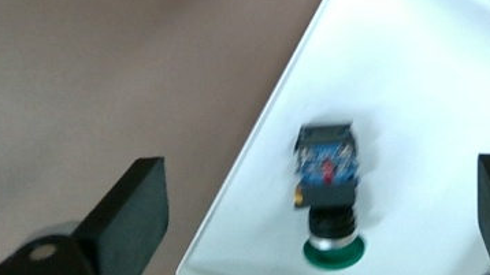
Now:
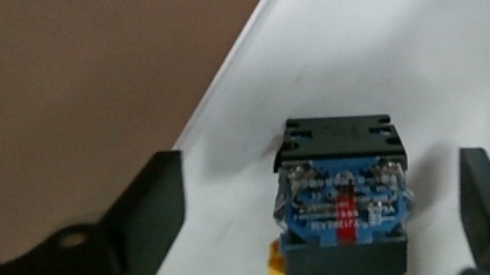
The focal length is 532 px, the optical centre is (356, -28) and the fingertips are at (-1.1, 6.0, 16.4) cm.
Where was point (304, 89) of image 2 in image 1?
[308, 111]
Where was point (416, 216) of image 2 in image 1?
[368, 177]
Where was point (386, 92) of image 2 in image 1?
[347, 112]
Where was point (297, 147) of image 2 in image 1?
[305, 139]
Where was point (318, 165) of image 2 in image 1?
[314, 147]
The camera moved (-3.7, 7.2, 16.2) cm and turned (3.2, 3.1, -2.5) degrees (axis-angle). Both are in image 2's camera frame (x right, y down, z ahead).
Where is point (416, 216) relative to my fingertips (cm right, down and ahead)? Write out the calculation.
Match in image 1: (368, 177)
Lens distortion: small
Without the rotation = (368, 177) rotated by (-3.2, -3.1, 2.5) degrees = (329, 212)
Parallax in x = 329 - 416 = -87 px
Pixels from centre = 329 - 356 = -27 px
Depth = (focal length * move right - pixels from centre * move ahead) / parallax = (532 * (-3.7) - (-27) * 16.2) / (-87) = (-1968.4 - (-437.4)) / (-87) = -1531 / (-87) = 17.6 cm
Right of the camera = (x - centre x) * depth / focal length = (416 - 356) * 17.6 / 532 = 2.0 cm
Down from the camera = (y - centre y) * depth / focal length = (216 - (-28)) * 17.6 / 532 = 8.1 cm
Offset = (right, down, depth) - fingertips = (2.0, 8.1, 17.6) - (-1.1, 6.0, 16.4) = (3.1, 2.1, 1.2) cm
Would closing now pinch that exact spot? no
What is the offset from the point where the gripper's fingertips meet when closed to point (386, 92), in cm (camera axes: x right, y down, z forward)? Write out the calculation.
Match in image 1: (347, 112)
Lens distortion: small
Without the rotation = (347, 112) rotated by (-3.2, -3.1, 2.5) degrees = (311, 144)
Parallax in x = 311 - 386 = -75 px
Pixels from centre = 311 - 356 = -45 px
Depth = (focal length * move right - pixels from centre * move ahead) / parallax = (532 * (-3.7) - (-45) * 16.2) / (-75) = (-1968.4 - (-729)) / (-75) = -1239.4 / (-75) = 16.5 cm
Right of the camera = (x - centre x) * depth / focal length = (386 - 356) * 16.5 / 532 = 0.9 cm
Down from the camera = (y - centre y) * depth / focal length = (92 - (-28)) * 16.5 / 532 = 3.7 cm
Offset = (right, down, depth) - fingertips = (0.9, 3.7, 16.5) - (-1.1, 6.0, 16.4) = (2.0, -2.3, 0.1) cm
Would closing now pinch that exact spot? no
